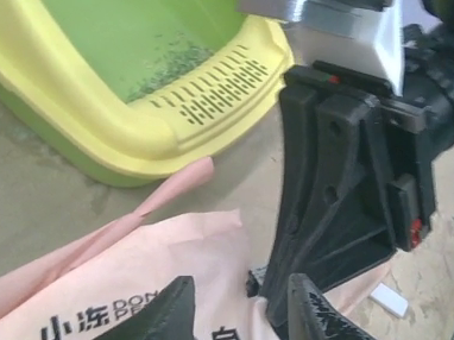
**Question:** distance left right from fingers to the litter box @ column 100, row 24? Answer in a sentence.
**Answer:** My estimate is 168 millimetres to the left.

**Question:** Tell me the along-axis distance from the gripper's tips to the litter box. Tell me briefly.
**Answer:** The litter box: 398 millimetres.

